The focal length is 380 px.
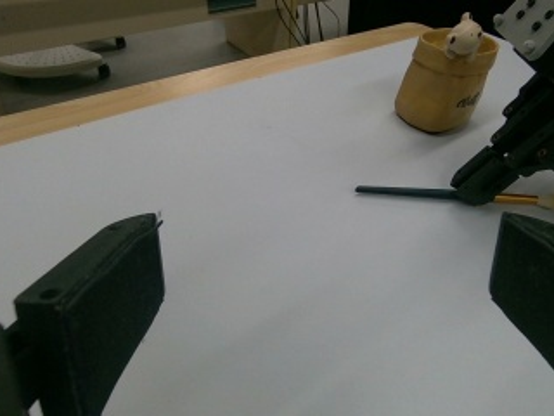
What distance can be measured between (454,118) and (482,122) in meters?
0.054

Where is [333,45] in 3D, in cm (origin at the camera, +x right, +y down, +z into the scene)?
(8.7, -24.9, 57.5)

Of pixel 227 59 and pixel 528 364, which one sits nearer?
pixel 528 364

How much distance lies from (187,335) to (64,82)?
1862 millimetres

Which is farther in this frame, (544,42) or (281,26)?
(281,26)

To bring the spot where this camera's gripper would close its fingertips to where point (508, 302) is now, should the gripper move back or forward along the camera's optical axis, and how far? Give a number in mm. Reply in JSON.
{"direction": "back", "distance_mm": 24}

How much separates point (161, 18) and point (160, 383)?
4.745ft

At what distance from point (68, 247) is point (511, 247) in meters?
0.258

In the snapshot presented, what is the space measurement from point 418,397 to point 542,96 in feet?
0.694

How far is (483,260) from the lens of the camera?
25.2 centimetres

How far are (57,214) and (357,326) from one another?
22.4cm

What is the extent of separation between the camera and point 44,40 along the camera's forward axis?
1193 millimetres

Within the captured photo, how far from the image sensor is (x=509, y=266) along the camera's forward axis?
0.289ft

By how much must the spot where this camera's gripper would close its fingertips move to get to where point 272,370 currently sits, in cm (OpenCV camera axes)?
(-1.5, 7.7, 8.4)

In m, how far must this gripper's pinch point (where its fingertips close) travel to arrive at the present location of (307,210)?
0.172

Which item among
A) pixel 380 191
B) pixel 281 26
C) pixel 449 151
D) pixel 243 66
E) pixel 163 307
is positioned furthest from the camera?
pixel 281 26

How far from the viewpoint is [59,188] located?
0.973 feet

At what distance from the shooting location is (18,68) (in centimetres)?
157.4

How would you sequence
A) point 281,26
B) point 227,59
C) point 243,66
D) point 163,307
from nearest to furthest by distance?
point 163,307 → point 243,66 → point 281,26 → point 227,59

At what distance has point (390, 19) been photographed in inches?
49.27

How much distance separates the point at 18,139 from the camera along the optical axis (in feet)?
1.219

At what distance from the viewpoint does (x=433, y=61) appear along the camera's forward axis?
32.8 cm

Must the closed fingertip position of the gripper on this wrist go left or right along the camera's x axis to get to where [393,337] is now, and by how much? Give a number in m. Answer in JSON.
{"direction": "right", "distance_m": 0.053}

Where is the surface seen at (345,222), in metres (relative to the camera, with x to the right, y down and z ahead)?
(0.050, 0.011, 0.275)

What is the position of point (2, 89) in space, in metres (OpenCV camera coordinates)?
(-1.183, -0.512, 1.643)

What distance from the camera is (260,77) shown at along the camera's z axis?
17.50 inches

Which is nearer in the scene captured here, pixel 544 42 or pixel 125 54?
pixel 544 42
